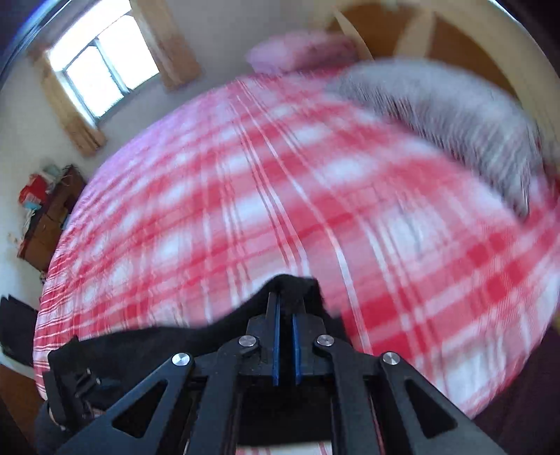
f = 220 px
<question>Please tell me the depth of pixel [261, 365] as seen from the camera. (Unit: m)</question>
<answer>0.070 m.</answer>
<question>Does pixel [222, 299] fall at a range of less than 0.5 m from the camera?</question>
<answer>Yep.</answer>
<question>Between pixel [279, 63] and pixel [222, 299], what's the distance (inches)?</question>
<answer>39.9 in.</answer>
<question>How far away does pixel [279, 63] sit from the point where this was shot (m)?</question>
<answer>0.735 m.</answer>
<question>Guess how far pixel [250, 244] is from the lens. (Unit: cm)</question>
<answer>29.7 cm.</answer>
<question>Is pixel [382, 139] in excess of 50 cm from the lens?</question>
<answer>Nope.</answer>
